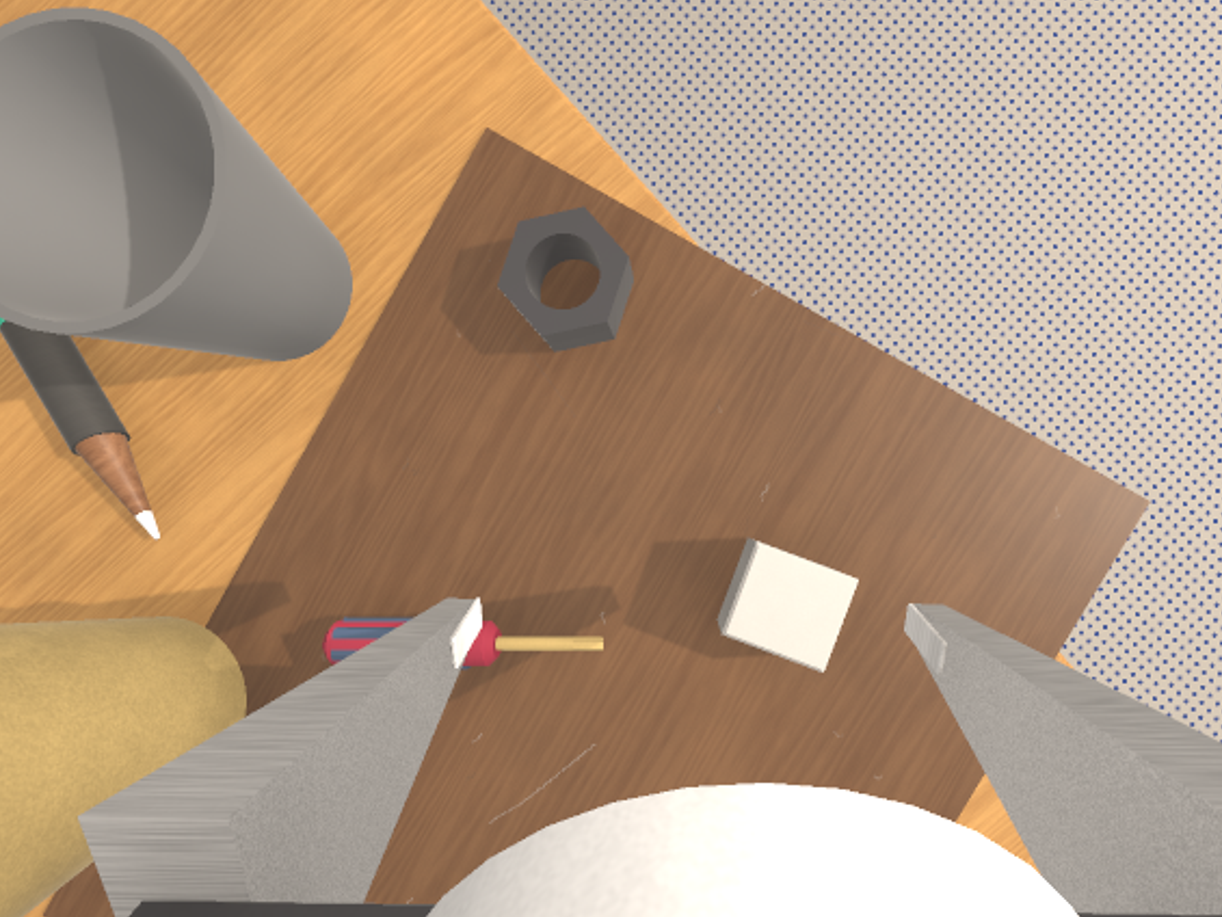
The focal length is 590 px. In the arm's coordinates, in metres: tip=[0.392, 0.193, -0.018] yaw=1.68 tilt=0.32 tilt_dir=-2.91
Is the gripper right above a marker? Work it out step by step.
Marker: pixel (81, 412)
Going straight down, the gripper lands at: (690, 580)
Error right in the image ≈ -0.215 m
Error up in the image ≈ 0.058 m
Image right, in the arm's axes = (cos(yaw), sin(yaw)) = (cos(1.68), sin(1.68)) = (-0.109, 0.994)
Image up, in the arm's axes = (-sin(yaw), cos(yaw)) = (-0.994, -0.109)
Move = error right * image right + error up * image up = -0.215 * (-0.109, 0.994) + 0.058 * (-0.994, -0.109) = (-0.034, -0.220) m
New position = tip + move = (0.392, 0.193) + (-0.034, -0.220) = (0.358, -0.027) m
Distance to move = sqrt((-0.034)^2 + (-0.220)^2) = 0.223 m
Lined up (within 0.02 m)? 0.223 >= 0.02, so no
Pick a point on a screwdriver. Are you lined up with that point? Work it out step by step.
Screwdriver: pixel (481, 652)
Going straight down, the gripper lands at: (690, 580)
Error right in the image ≈ -0.071 m
Error up in the image ≈ -0.023 m
Image right, in the arm's axes = (cos(yaw), sin(yaw)) = (cos(1.68), sin(1.68)) = (-0.109, 0.994)
Image up, in the arm's axes = (-sin(yaw), cos(yaw)) = (-0.994, -0.109)
Move = error right * image right + error up * image up = -0.071 * (-0.109, 0.994) + (-0.023) * (-0.994, -0.109) = (0.031, -0.068) m
New position = tip + move = (0.392, 0.193) + (0.031, -0.068) = (0.423, 0.125) m
Distance to move = sqrt(0.031^2 + (-0.068)^2) = 0.075 m
Lined up (within 0.02 m)? 0.075 >= 0.02, so no
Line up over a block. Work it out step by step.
Block: pixel (786, 604)
Going straight down, the gripper lands at: (690, 580)
Error right in the image ≈ 0.030 m
Error up in the image ≈ -0.004 m
Image right, in the arm's axes = (cos(yaw), sin(yaw)) = (cos(1.68), sin(1.68)) = (-0.109, 0.994)
Image up, in the arm's axes = (-sin(yaw), cos(yaw)) = (-0.994, -0.109)
Move = error right * image right + error up * image up = 0.030 * (-0.109, 0.994) + (-0.004) * (-0.994, -0.109) = (0.001, 0.030) m
New position = tip + move = (0.392, 0.193) + (0.001, 0.030) = (0.393, 0.223) m
Distance to move = sqrt(0.001^2 + 0.030^2) = 0.030 m
Already lined up (within 0.02 m)? 0.030 >= 0.02, so no
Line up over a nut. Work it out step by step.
Nut: pixel (552, 249)
Going straight down, the gripper lands at: (690, 580)
Error right in the image ≈ -0.049 m
Error up in the image ≈ 0.114 m
Image right, in the arm's axes = (cos(yaw), sin(yaw)) = (cos(1.68), sin(1.68)) = (-0.109, 0.994)
Image up, in the arm's axes = (-sin(yaw), cos(yaw)) = (-0.994, -0.109)
Move = error right * image right + error up * image up = -0.049 * (-0.109, 0.994) + 0.114 * (-0.994, -0.109) = (-0.108, -0.061) m
New position = tip + move = (0.392, 0.193) + (-0.108, -0.061) = (0.284, 0.132) m
Distance to move = sqrt((-0.108)^2 + (-0.061)^2) = 0.124 m
Already lined up (within 0.02 m)? 0.124 >= 0.02, so no
